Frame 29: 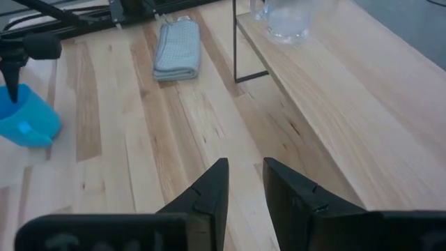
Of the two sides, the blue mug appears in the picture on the left.
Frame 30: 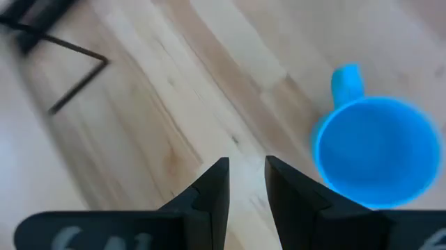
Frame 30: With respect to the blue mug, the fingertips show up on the left side of the frame.
